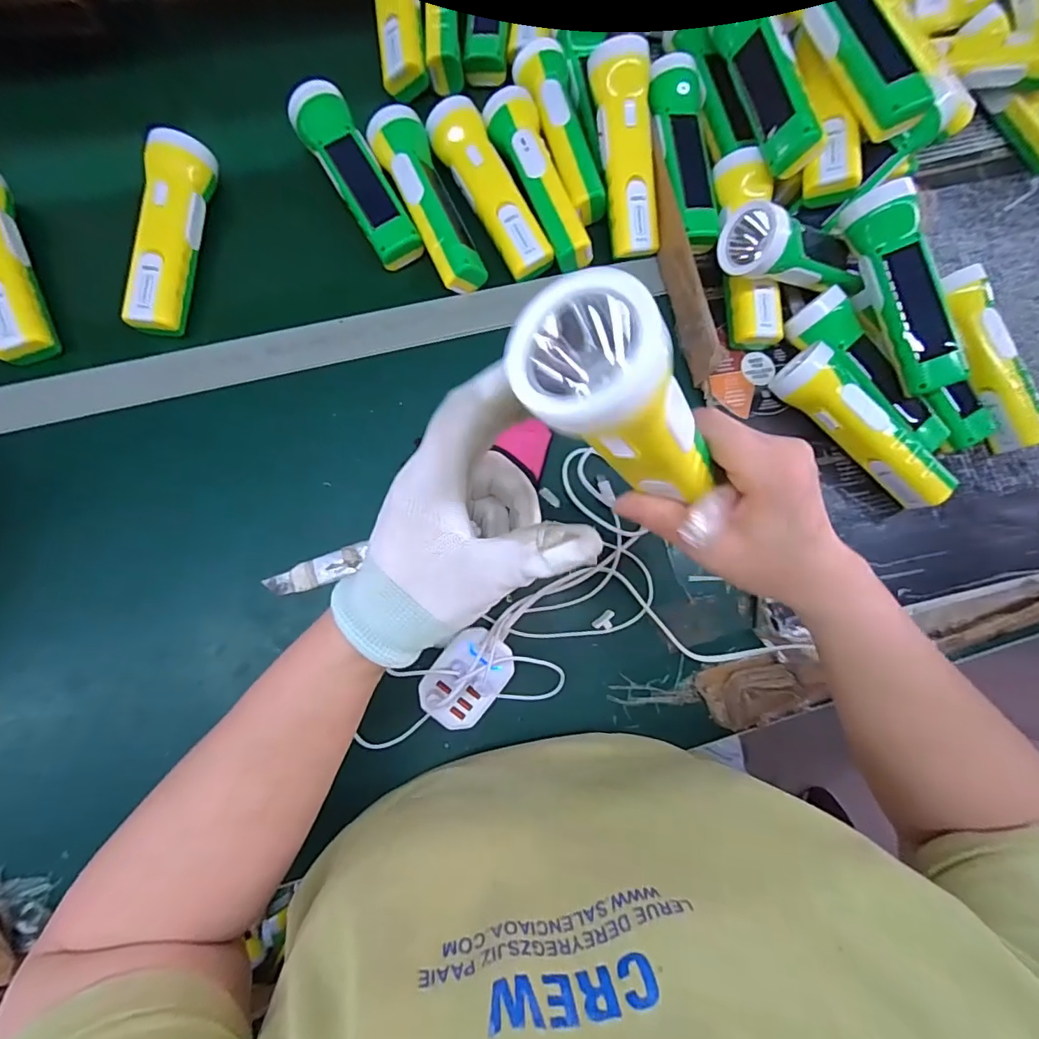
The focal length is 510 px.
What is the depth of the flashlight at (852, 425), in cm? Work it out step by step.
Endpoints: (790, 361), (949, 499)
Actual size ≈ 18.1 cm
Apparent size = sqrt((949 - 790)^2 + (499 - 361)^2) = 211 px
Depth = focal length * actual size / apparent size = 510 * 18.1 / 211 = 43.7 cm
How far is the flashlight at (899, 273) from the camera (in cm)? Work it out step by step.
Endpoints: (870, 189), (948, 385)
Actual size ≈ 17.2 cm
Apparent size = sqrt((948 - 870)^2 + (385 - 189)^2) = 211 px
Depth = focal length * actual size / apparent size = 510 * 17.2 / 211 = 41.6 cm
